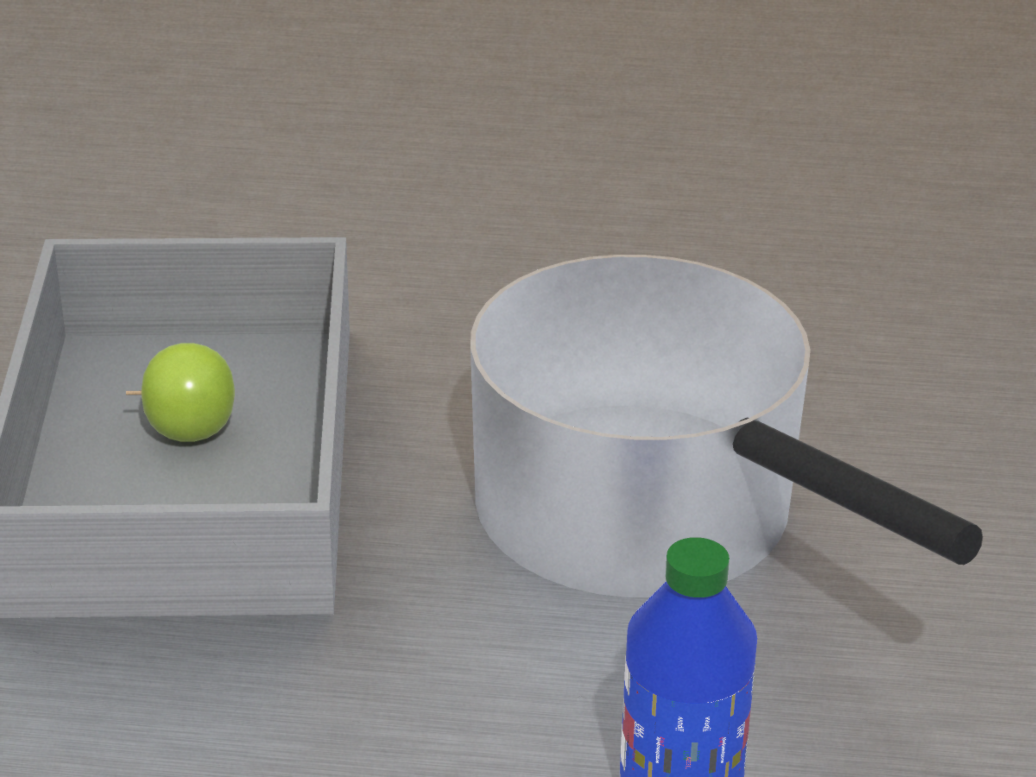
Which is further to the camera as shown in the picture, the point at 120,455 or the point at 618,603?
the point at 120,455

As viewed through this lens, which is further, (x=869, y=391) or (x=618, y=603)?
(x=869, y=391)

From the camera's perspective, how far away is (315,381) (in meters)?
1.449

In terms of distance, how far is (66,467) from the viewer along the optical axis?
4.483ft

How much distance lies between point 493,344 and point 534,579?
0.152 metres

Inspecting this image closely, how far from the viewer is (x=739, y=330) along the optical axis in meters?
1.366

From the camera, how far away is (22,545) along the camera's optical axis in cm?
122.2

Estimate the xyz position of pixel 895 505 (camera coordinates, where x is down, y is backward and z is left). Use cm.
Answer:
(6.0, -112.6, -19.5)

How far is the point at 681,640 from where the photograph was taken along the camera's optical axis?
1.049 meters

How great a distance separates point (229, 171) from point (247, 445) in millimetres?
370

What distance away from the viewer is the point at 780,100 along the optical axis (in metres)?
1.804

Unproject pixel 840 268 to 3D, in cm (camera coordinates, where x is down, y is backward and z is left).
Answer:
(-8.7, -158.2, -23.3)

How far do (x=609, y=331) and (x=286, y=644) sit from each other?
1.009 feet

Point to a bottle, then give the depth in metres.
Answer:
[689,672], 1.049 metres

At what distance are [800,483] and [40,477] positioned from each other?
1.582 feet

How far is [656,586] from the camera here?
1.269 metres

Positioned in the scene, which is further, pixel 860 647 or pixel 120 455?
pixel 120 455

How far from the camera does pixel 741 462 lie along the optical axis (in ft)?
4.055
